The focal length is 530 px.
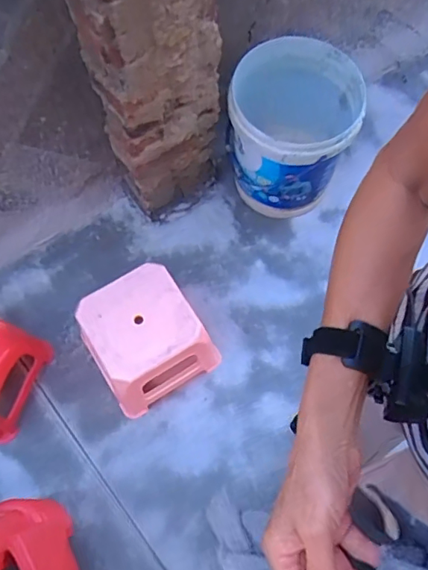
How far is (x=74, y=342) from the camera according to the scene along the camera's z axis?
132.2 cm

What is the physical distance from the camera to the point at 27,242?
1.36 m

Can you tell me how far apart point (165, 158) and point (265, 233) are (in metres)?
0.35

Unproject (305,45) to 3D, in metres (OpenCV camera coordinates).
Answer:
(0.212, -0.553, 1.236)

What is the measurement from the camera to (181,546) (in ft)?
3.69

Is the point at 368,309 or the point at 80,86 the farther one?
the point at 80,86

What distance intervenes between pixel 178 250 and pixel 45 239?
339 mm

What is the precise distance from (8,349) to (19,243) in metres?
0.32

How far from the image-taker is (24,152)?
116.1 centimetres

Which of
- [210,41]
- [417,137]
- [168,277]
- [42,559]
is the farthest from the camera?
[168,277]

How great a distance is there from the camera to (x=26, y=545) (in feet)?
2.95

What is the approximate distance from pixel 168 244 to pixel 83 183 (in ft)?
0.84

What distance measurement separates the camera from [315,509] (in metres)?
0.33

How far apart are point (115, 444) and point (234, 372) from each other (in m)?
0.32

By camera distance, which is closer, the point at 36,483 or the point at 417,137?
the point at 417,137

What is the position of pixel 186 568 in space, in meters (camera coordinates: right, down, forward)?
(-0.058, 0.608, 1.123)

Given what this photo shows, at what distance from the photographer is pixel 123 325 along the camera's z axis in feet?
3.67

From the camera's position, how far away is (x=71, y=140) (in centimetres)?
119.7

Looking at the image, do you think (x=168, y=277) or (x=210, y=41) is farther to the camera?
(x=168, y=277)

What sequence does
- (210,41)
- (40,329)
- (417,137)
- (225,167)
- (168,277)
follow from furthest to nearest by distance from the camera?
(225,167), (40,329), (168,277), (210,41), (417,137)

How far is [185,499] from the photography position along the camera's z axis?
3.804 feet

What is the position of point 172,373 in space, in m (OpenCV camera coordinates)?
(-0.092, 0.197, 1.181)

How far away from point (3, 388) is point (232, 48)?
3.039ft
